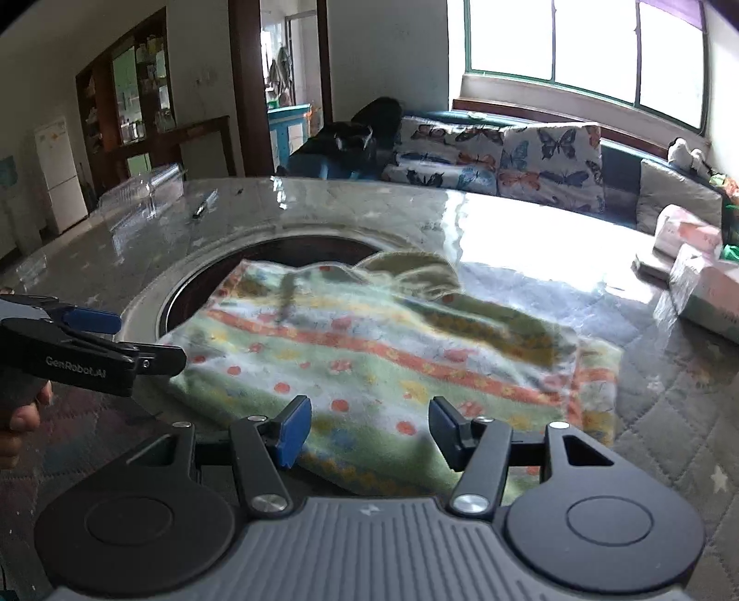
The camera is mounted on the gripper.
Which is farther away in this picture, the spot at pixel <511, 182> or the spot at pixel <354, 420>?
the spot at pixel <511, 182>
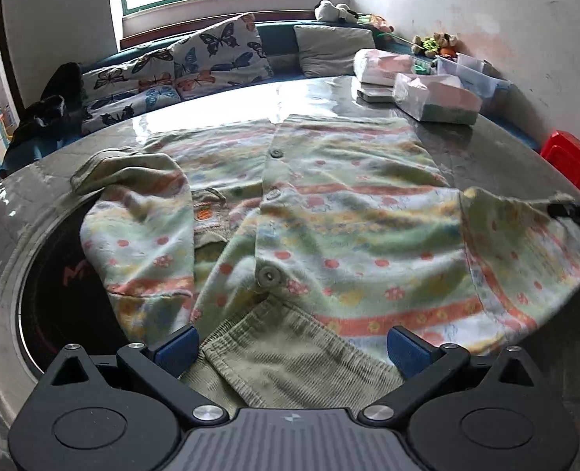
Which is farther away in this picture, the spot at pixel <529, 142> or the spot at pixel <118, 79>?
the spot at pixel <118, 79>
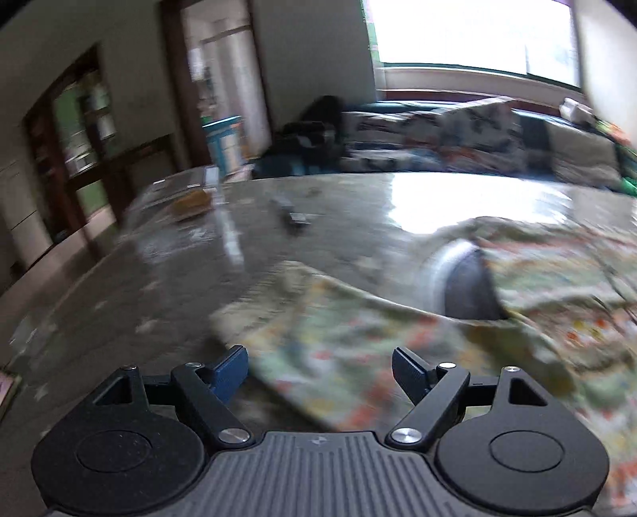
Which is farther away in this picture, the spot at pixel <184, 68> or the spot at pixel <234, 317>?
the spot at pixel <184, 68>
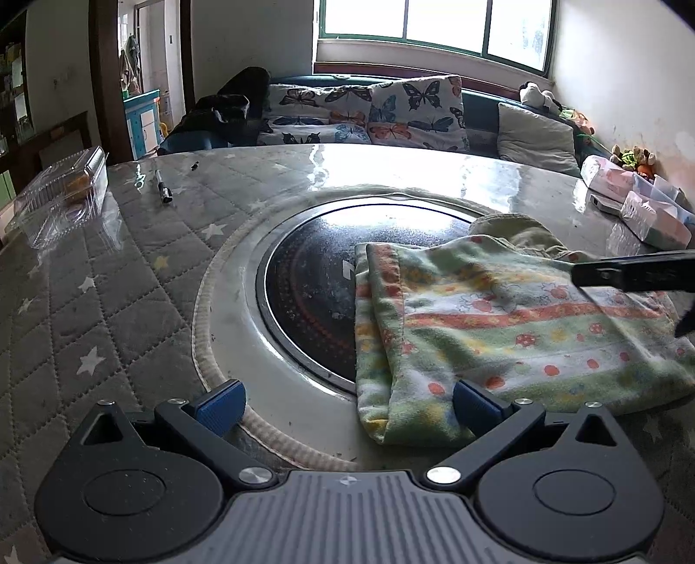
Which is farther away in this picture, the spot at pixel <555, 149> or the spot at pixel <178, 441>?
the spot at pixel <555, 149>
